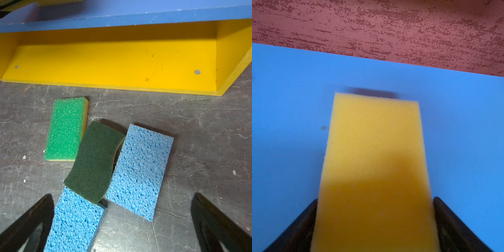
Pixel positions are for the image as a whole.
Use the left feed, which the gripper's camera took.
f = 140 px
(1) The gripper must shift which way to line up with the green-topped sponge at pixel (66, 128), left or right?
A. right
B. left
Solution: B
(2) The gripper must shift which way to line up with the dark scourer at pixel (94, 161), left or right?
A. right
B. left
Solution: B
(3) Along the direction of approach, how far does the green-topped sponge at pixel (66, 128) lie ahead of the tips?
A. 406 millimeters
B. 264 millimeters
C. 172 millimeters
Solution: C
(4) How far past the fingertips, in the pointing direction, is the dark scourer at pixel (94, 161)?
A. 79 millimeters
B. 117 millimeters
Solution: B
